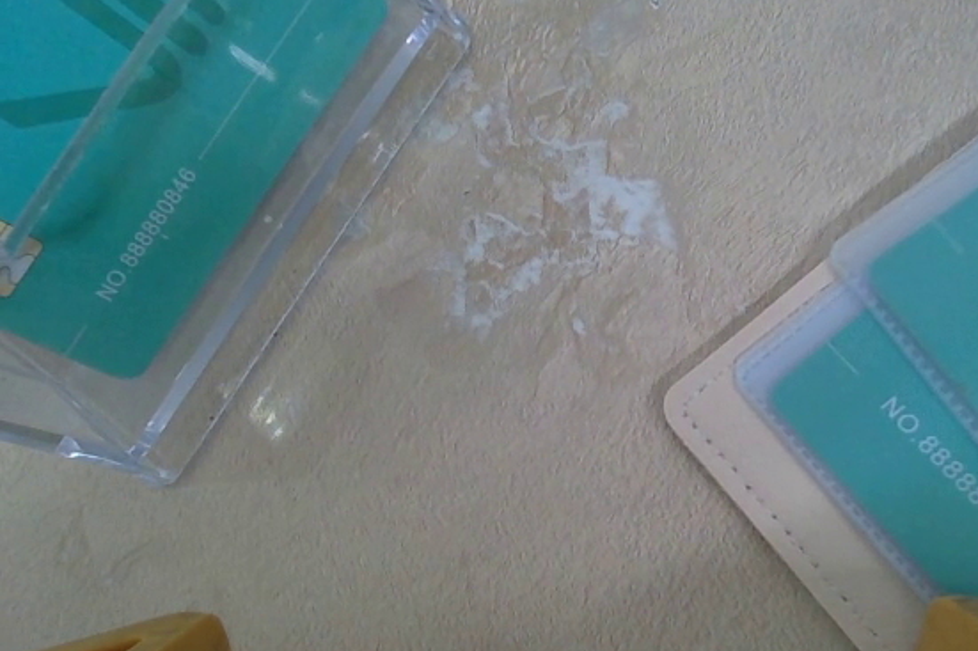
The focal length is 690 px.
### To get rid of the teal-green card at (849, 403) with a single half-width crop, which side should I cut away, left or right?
Right

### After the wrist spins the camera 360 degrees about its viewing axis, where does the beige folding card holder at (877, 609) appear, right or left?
Right

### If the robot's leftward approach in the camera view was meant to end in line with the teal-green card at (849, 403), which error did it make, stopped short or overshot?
Overshot

